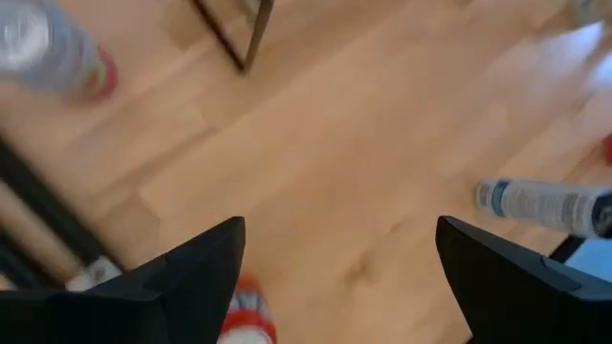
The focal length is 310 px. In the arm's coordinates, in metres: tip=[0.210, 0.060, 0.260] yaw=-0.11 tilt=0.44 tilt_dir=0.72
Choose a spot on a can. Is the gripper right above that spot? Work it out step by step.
Can: pixel (570, 208)
Spot straight below the gripper: (249, 186)
Gap right in the image ≈ 0.330 m
Gap up in the image ≈ -0.025 m
Image right, in the arm's axes = (cos(yaw), sin(yaw)) = (cos(-0.11), sin(-0.11)) = (0.994, -0.110)
Image up, in the arm's axes = (-sin(yaw), cos(yaw)) = (0.110, 0.994)
Move = gap right · image right + gap up · image up = 0.330 · (0.994, -0.110) + (-0.025) · (0.110, 0.994) = (0.325, -0.061) m
Goal = tip + move = (0.210, 0.060) + (0.325, -0.061) = (0.535, -0.001) m
Distance to move = √(0.325² + (-0.061)²) = 0.331 m
Lined up (within 0.02 m)? 0.331 ≥ 0.02, so no
